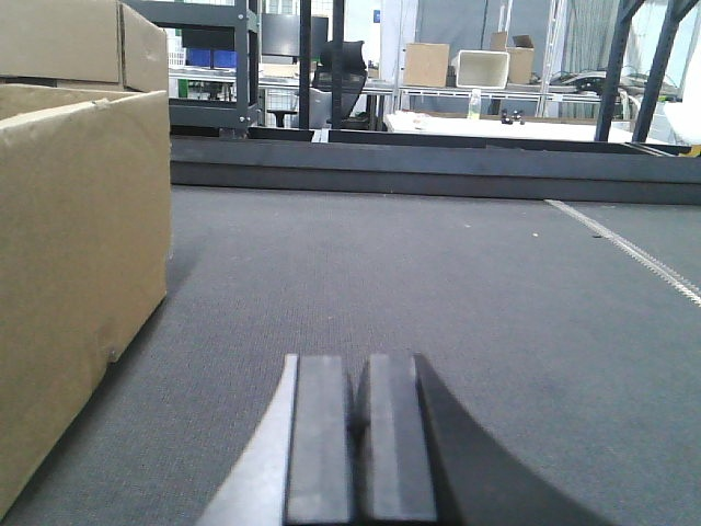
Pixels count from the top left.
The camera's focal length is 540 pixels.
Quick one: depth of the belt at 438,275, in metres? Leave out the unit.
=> 0.611
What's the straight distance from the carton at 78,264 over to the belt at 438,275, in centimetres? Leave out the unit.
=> 39.0
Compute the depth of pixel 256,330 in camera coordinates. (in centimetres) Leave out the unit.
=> 46.8
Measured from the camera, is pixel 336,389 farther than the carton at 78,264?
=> No
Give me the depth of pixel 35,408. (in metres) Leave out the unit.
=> 0.286
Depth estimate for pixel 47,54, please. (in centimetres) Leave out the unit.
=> 87.9
